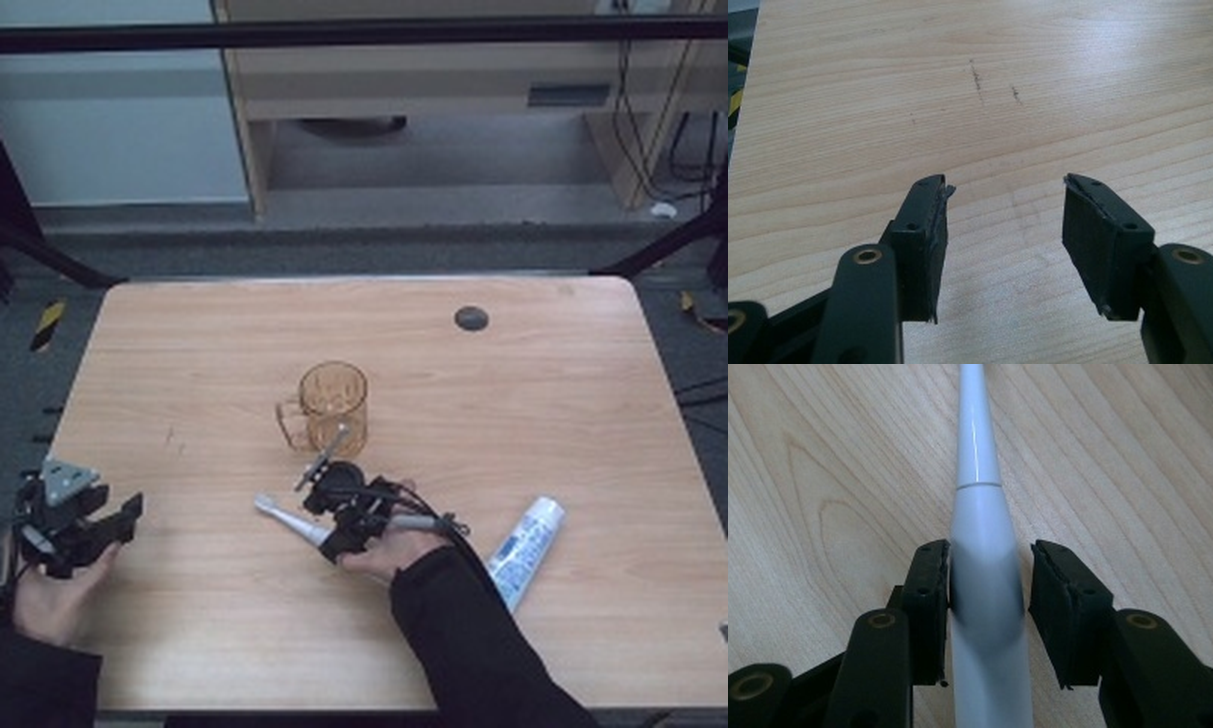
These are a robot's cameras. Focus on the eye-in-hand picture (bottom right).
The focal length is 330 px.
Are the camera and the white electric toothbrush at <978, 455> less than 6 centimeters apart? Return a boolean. False
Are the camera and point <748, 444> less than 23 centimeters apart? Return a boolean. True
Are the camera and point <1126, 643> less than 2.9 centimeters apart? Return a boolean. False
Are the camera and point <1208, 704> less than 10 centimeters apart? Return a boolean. True
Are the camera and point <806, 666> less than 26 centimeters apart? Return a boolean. True
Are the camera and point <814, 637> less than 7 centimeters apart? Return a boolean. False
